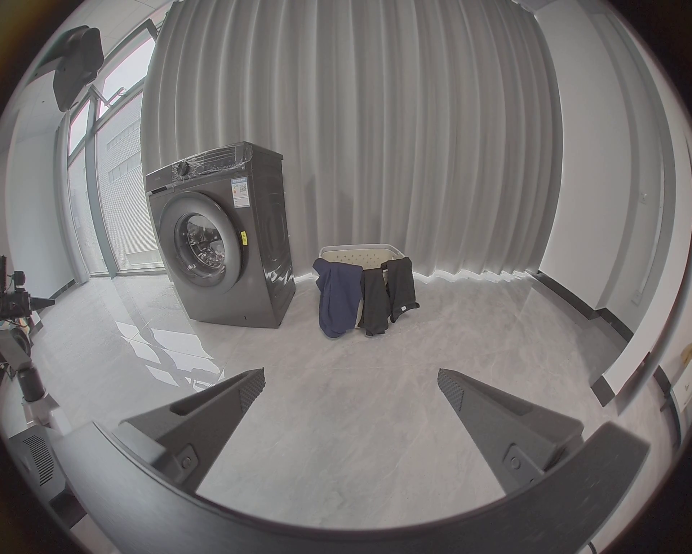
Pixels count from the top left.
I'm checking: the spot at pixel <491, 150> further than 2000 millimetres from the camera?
No
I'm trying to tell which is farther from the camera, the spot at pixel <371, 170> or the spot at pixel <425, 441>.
The spot at pixel <371, 170>
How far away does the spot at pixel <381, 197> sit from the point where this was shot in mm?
1134 millimetres
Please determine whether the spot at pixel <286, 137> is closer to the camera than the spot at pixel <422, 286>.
Yes
